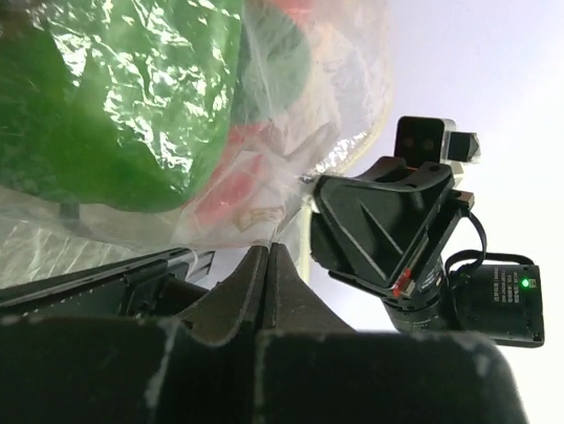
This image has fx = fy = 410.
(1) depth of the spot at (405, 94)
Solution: 79.7 cm
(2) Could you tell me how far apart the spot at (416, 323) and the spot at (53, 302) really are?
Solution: 28.2 cm
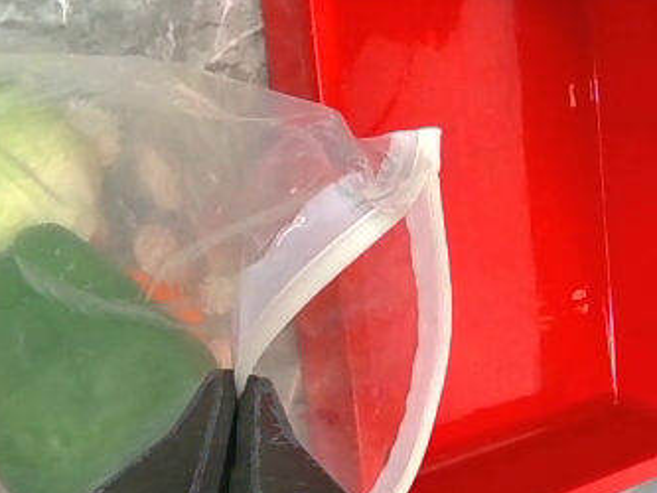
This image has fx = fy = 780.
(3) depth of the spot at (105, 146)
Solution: 33.7 cm
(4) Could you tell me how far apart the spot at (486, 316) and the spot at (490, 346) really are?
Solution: 1.9 cm
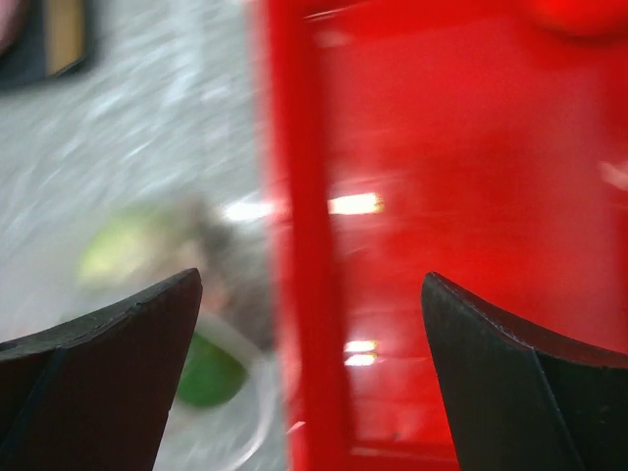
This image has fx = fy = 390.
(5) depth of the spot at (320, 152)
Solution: 35.0 cm
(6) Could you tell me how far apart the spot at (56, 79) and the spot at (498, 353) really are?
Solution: 54.1 cm
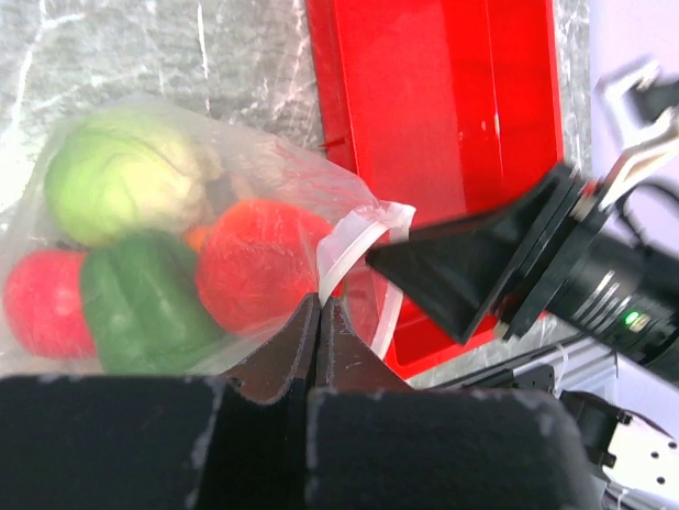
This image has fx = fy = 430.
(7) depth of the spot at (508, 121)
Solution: 53.0 cm
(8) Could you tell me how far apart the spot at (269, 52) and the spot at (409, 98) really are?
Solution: 16.1 cm
